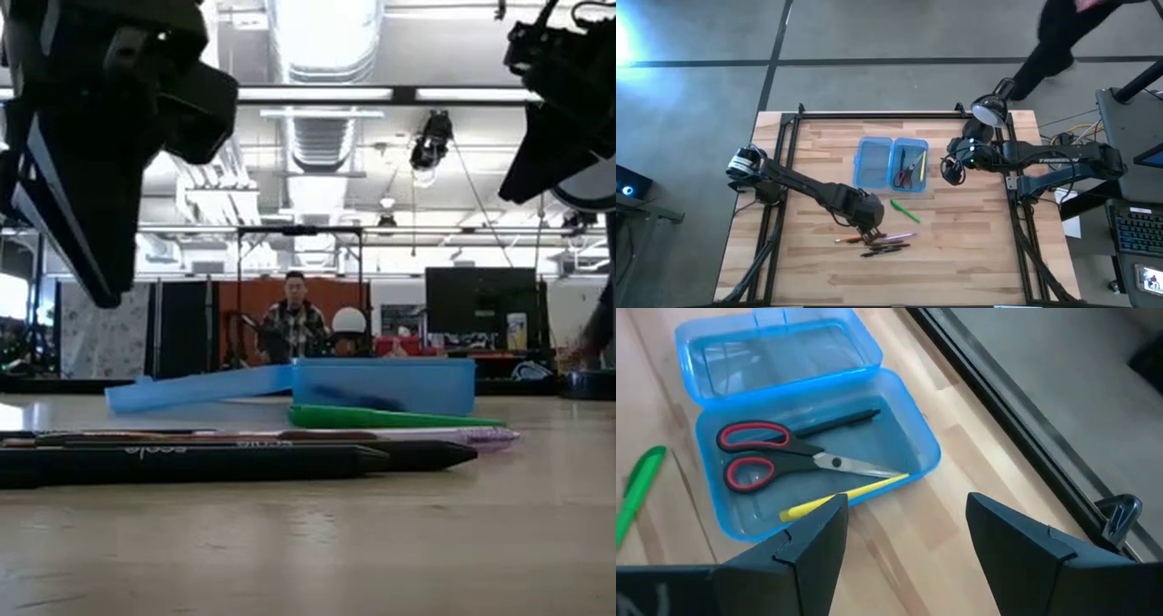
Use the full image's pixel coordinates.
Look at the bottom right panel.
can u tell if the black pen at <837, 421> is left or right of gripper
Left
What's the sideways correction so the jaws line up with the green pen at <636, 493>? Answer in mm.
234 mm left
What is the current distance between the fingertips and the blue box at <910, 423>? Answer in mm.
Roughly 229 mm
